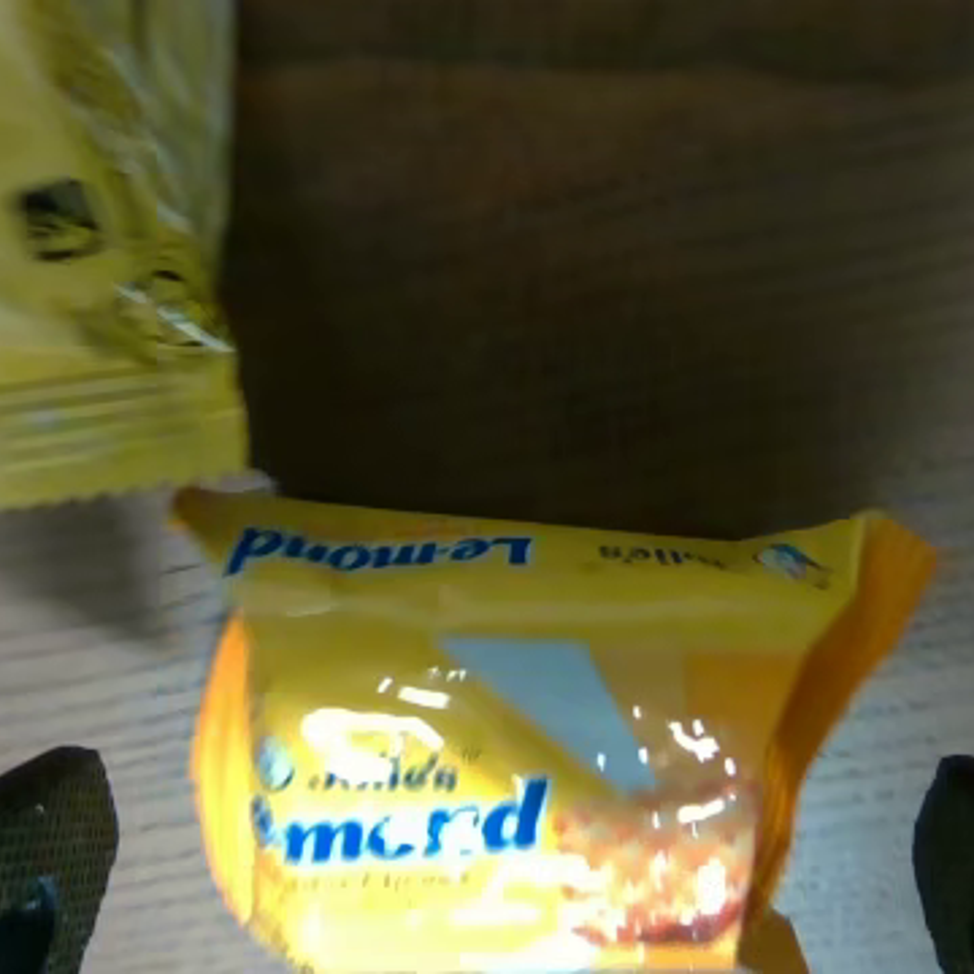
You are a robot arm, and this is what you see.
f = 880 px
**How would the gripper need to translate, in its own coordinates, for its tips to touch the packet at [523, 704]?**
Right 0.1 inches, then up 0.6 inches, then back 0.1 inches.

